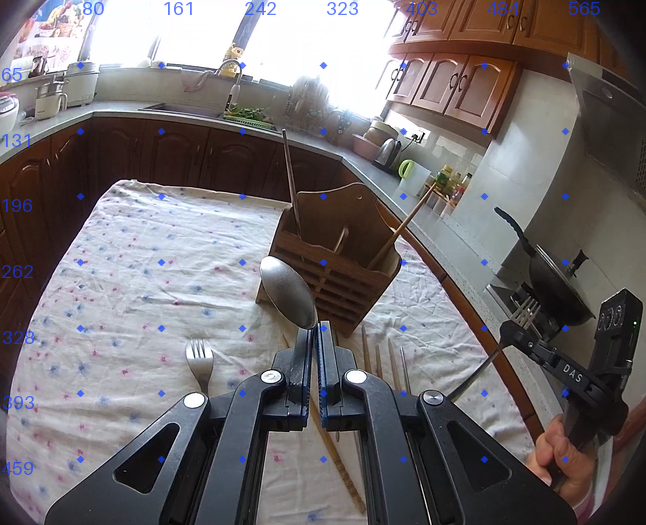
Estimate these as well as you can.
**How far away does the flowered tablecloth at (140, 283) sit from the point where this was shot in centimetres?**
27.0 centimeters.

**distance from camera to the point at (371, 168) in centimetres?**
133.0 centimeters.

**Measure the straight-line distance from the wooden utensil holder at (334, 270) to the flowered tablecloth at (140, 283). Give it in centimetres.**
24.9 centimeters.

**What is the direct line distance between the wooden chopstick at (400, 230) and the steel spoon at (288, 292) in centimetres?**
24.6 centimeters.

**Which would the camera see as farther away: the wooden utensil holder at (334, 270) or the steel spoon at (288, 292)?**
The wooden utensil holder.

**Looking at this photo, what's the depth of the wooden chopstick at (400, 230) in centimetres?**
31.1 centimeters.

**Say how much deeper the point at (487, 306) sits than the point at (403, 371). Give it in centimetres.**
16.3 centimeters.

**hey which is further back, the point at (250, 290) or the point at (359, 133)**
The point at (359, 133).

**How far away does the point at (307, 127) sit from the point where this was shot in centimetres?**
147.5 centimeters.

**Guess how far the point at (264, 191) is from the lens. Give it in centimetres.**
131.4 centimeters.

